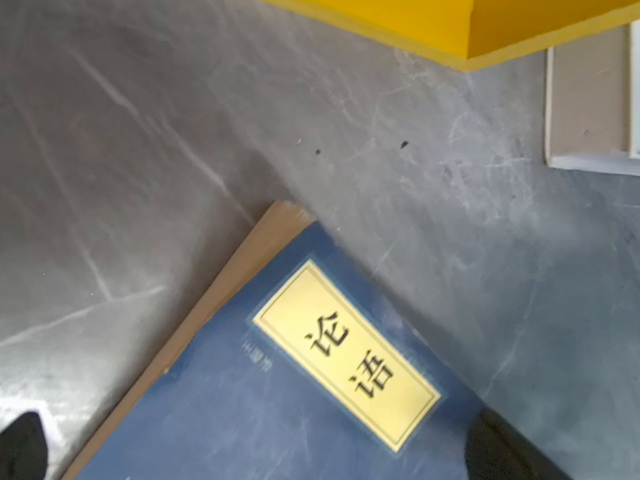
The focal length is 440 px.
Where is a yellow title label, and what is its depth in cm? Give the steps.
Location: (347, 354)
Endpoints: (322, 385), (376, 329)
Size in the image = √((376 − 322)² + (385 − 329)²) = 78 px
Real size ≈ 3.2 cm
Depth = focal length × real size ÷ size in the image = 440 × 3.2 ÷ 78 = 18.1 cm
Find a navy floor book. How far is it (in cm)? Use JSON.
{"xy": [279, 433], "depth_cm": 18.0}
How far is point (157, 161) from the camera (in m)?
0.171
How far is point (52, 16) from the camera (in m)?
0.158
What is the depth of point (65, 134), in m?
0.159
